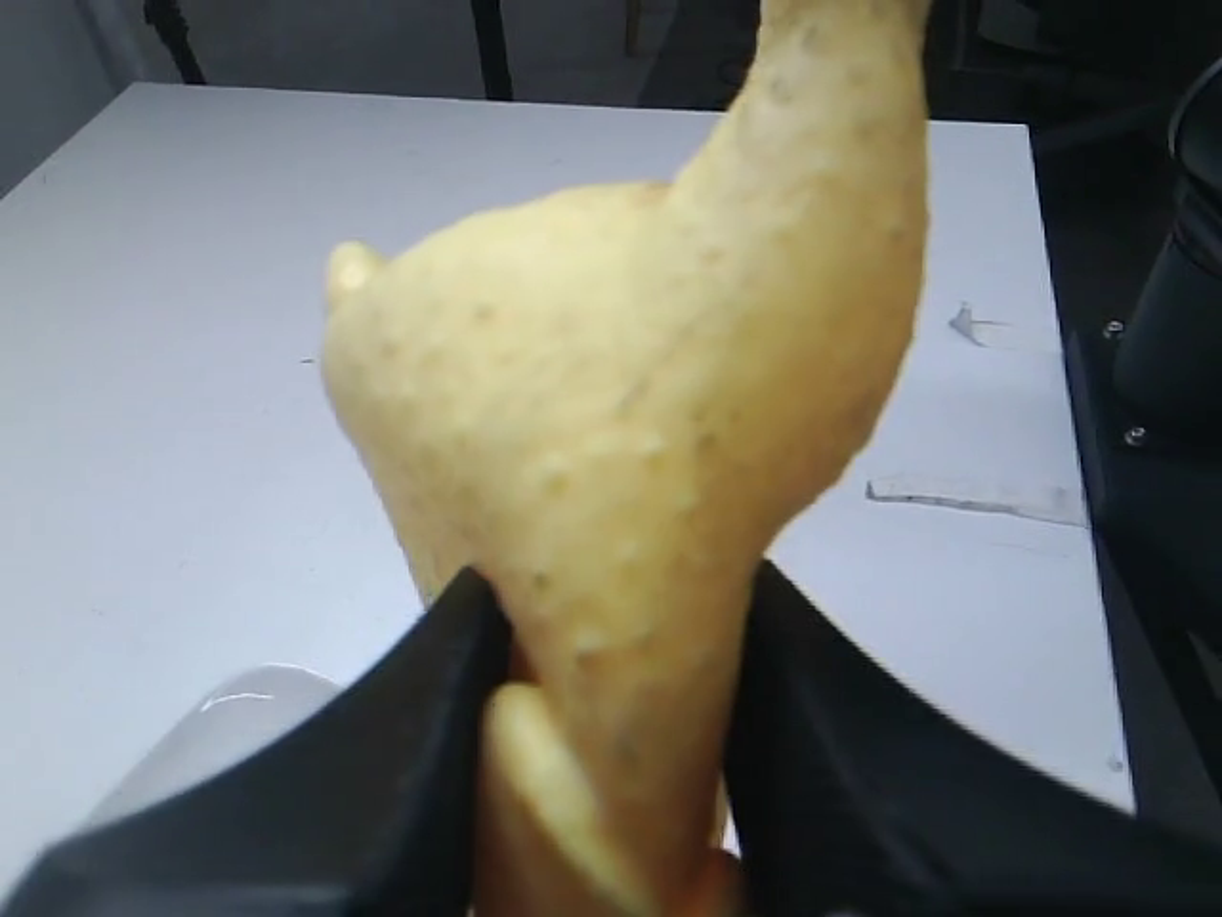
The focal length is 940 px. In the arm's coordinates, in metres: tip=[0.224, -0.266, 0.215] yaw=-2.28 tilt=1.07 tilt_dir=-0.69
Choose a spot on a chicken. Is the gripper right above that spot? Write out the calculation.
Chicken: pixel (648, 421)
Where the gripper would land: (620, 666)
Offset right in the picture ≈ 0.004 m
Offset up in the picture ≈ 0.007 m
Picture right, in the arm's axes = (cos(yaw), sin(yaw)) = (cos(-2.28), sin(-2.28)) = (-0.651, -0.759)
Picture up, in the arm's axes = (-sin(yaw), cos(yaw)) = (0.759, -0.651)
Move = offset right × picture right + offset up × picture up = 0.004 × (-0.651, -0.759) + 0.007 × (0.759, -0.651) = (0.003, -0.008) m
Goal = tip + move = (0.224, -0.266) + (0.003, -0.008) = (0.227, -0.274) m
Length of the move = √(0.003² + (-0.008)²) = 0.009 m
Lined up (within 0.02 m)? 0.009 < 0.02, so yes
